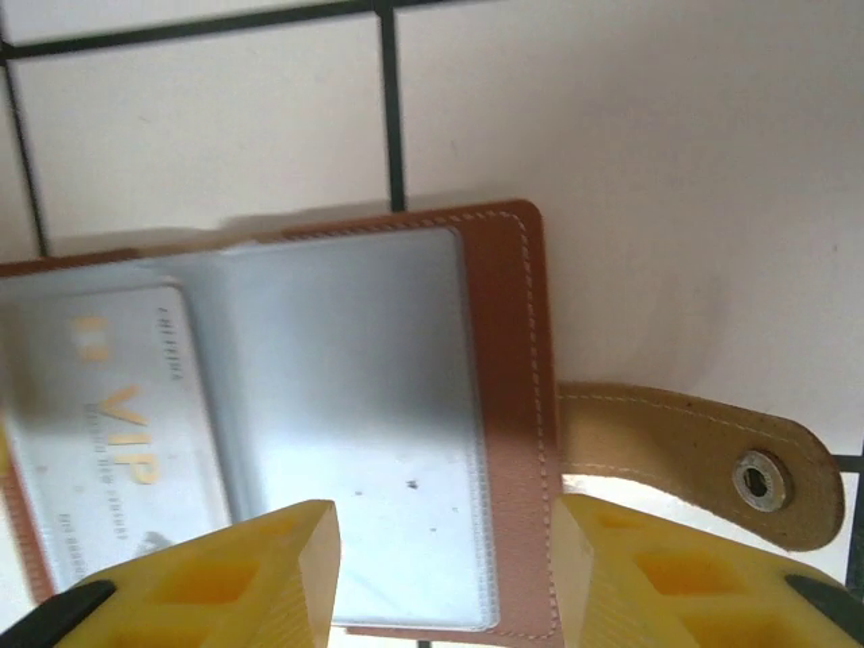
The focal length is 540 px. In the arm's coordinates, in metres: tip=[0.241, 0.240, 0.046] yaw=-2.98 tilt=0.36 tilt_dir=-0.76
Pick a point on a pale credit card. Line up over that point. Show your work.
Pale credit card: pixel (103, 401)
Spot straight below the gripper: (469, 461)
Error right in the image ≈ -0.095 m
Error up in the image ≈ 0.009 m
Image right, in the arm's axes = (cos(yaw), sin(yaw)) = (cos(-2.98), sin(-2.98)) = (-0.987, -0.161)
Image up, in the arm's axes = (-sin(yaw), cos(yaw)) = (0.161, -0.987)
Move = error right × image right + error up × image up = -0.095 × (-0.987, -0.161) + 0.009 × (0.161, -0.987) = (0.095, 0.006) m
New position = tip + move = (0.241, 0.240) + (0.095, 0.006) = (0.336, 0.246) m
Length of the move = √(0.095² + 0.006²) = 0.095 m
Lined up before the move (within 0.02 m)? 0.095 ≥ 0.02, so no
